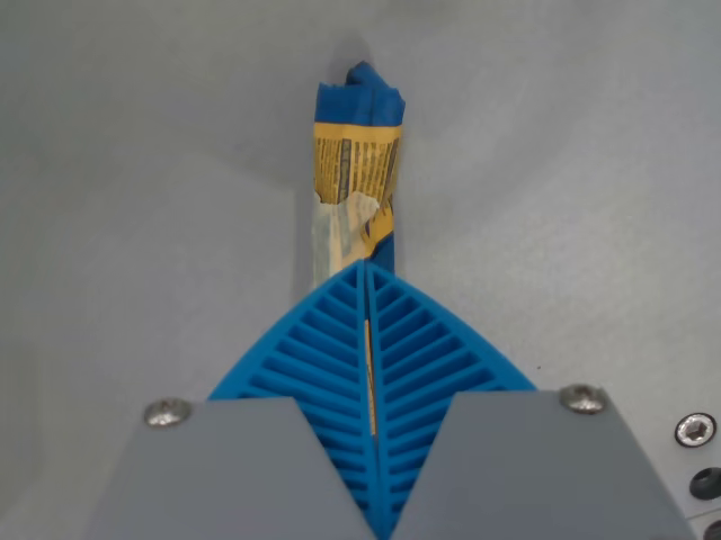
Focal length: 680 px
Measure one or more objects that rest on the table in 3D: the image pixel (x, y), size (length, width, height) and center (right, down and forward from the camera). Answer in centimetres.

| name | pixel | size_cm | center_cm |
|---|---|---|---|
| blue yellow crumpled wrapper | [357, 123] | [7.0, 2.8, 3.8] | [-0.2, -3.3, 23.3] |

